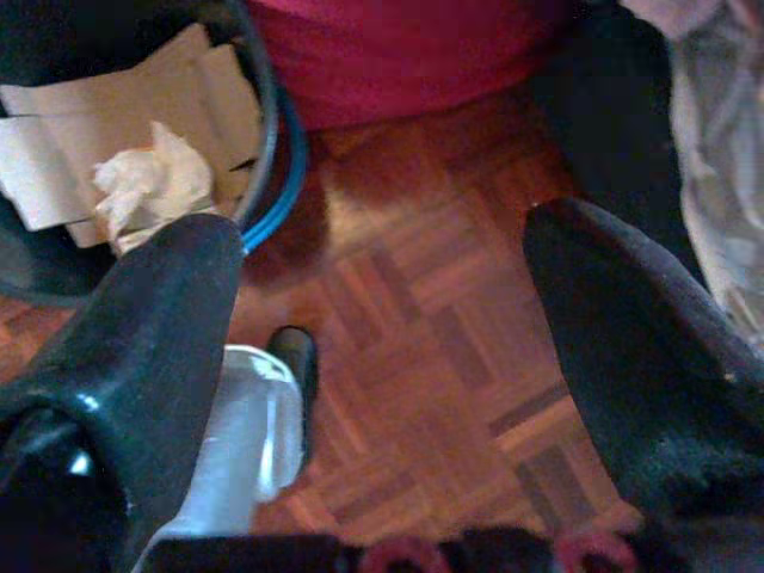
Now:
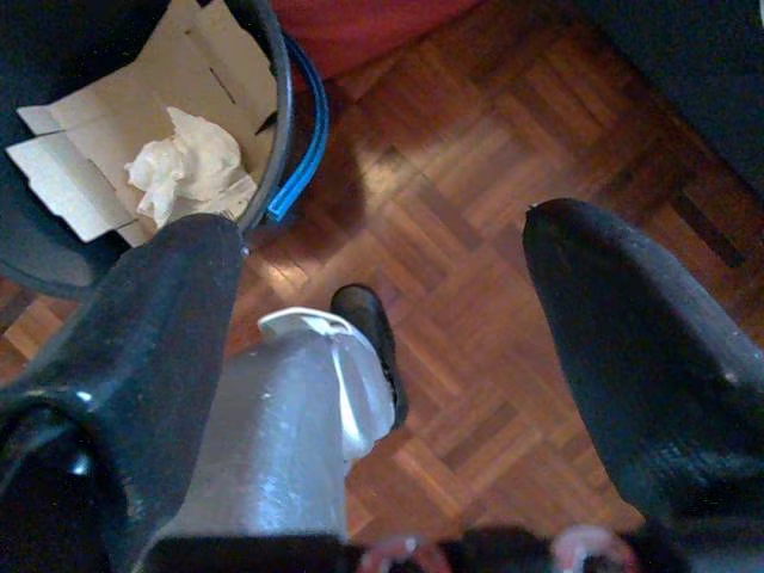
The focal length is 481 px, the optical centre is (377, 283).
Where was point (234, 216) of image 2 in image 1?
hidden
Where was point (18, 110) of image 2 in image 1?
[1, 87]
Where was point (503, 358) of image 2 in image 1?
[414, 429]
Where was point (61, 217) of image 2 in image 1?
[13, 200]
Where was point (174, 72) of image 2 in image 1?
[169, 92]
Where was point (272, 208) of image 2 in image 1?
hidden
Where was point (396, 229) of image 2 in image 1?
[344, 284]
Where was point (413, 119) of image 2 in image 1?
[384, 188]
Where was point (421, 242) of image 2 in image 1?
[364, 303]
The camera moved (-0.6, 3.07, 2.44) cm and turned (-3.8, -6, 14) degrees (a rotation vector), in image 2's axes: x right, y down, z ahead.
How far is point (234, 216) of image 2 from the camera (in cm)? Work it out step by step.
Same point in image 1: hidden, so can't triangulate
Depth ≈ 46.7 cm
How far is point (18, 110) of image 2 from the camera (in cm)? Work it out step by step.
Same point in image 1: (1, 87)
Lens distortion: small
Without the rotation = (1, 87) rotated by (3.8, 6, -14) degrees = (32, 153)
Disparity in y = 153 - 110 = 43 px
Pixels from centre = 153 - 283 = -130 px
Depth = (focal length * move down - pixels from centre * move ahead) / disparity = (481 * 3.07 - (-130) * 2.44) / 43 = (1476.67 - (-317.2)) / 43 = 1793.87 / 43 = 41.7 cm
